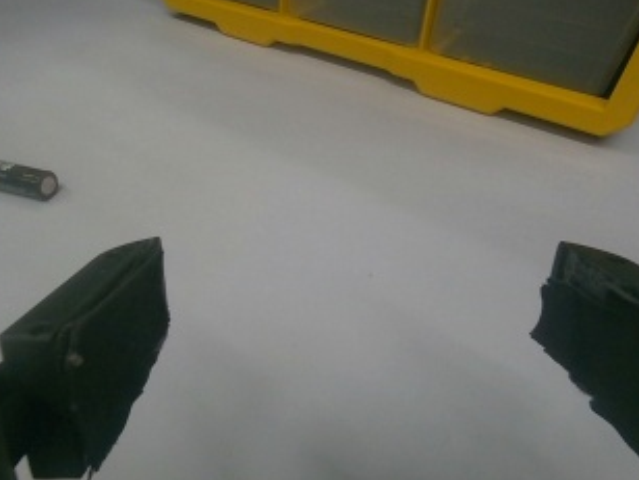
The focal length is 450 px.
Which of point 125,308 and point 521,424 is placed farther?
point 521,424

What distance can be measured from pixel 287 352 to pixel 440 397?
0.055 metres

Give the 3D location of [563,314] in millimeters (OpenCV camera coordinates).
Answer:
(47, 14, 88)

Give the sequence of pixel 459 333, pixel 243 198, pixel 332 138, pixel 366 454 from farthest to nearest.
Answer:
pixel 332 138
pixel 243 198
pixel 459 333
pixel 366 454

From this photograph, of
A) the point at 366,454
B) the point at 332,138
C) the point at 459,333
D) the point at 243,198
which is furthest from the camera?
the point at 332,138

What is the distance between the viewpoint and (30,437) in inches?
2.39

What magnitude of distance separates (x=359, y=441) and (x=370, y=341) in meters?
0.037

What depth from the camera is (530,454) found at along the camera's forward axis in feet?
0.464

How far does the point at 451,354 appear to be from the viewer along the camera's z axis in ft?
0.545

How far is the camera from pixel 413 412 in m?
0.149

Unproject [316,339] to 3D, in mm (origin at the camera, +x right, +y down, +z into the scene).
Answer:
(-1, 37, 168)

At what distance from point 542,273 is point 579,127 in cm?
12.5

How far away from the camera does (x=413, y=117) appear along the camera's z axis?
0.294 meters

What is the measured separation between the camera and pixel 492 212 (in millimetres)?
227

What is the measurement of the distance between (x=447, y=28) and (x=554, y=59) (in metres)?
0.069

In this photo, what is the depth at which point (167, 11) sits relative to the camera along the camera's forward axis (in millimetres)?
428

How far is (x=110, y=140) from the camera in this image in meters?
0.259

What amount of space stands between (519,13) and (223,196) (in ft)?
0.678

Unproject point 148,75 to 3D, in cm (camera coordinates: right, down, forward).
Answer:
(-12.5, -11.9, 32.4)

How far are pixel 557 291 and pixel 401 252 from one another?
0.375 feet

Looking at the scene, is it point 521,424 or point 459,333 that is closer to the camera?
point 521,424

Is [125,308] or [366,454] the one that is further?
[366,454]

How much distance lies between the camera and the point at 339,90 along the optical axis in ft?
1.042
